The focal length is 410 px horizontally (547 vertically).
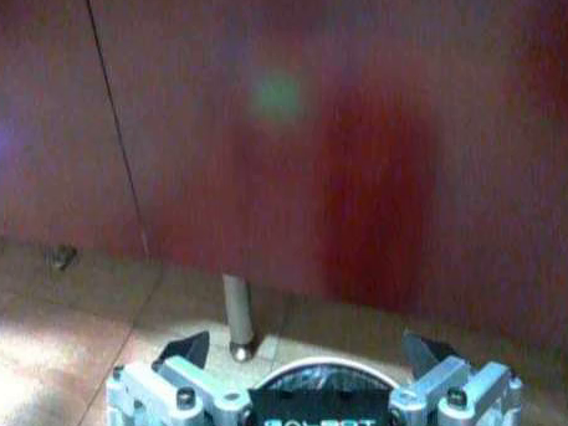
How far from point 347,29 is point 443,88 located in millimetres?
114

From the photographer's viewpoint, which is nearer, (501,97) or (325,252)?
(501,97)

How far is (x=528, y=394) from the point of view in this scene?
71.8 centimetres

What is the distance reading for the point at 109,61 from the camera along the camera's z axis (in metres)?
0.52

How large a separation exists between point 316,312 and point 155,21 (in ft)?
1.77

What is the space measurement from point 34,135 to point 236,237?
0.33 metres

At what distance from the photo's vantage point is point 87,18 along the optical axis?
0.50 metres

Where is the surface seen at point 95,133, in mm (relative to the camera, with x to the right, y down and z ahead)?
(-272, -86, 577)

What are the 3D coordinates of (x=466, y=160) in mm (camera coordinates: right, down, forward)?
(209, -45, 460)

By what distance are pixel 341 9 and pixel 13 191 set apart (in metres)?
0.60

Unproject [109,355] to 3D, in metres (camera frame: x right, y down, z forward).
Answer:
(-0.350, 0.215, 0.807)

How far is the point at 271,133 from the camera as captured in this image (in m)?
0.51

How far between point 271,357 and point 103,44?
0.51 meters

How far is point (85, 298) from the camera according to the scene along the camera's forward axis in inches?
35.45

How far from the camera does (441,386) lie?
14.8 centimetres

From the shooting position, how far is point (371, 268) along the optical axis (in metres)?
0.56

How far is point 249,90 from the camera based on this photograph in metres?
0.49

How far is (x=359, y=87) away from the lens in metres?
0.45

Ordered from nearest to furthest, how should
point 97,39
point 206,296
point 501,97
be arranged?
point 501,97
point 97,39
point 206,296

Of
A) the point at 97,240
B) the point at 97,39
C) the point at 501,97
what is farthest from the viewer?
the point at 97,240

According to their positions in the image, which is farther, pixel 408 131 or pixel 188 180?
pixel 188 180

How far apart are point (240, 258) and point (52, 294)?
1.810 ft

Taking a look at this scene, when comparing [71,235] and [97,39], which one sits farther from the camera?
[71,235]
